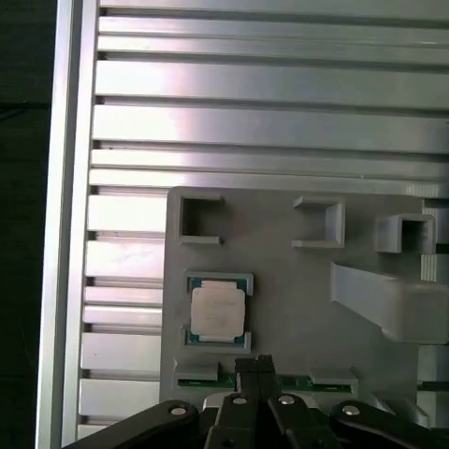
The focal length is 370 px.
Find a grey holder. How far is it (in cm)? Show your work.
Pixel: (412, 311)
Opposite edges: (384, 334), (396, 277)
Span in pixels = √((396 - 384)² + (334 - 277)²) = 58 px
Real span ≈ 2.9 cm
Depth = focal length · real span / span in pixels = 370 · 2.9 / 58 = 18.5 cm
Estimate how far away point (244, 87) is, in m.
0.327
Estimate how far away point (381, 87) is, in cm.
32.6
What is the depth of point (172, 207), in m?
0.318
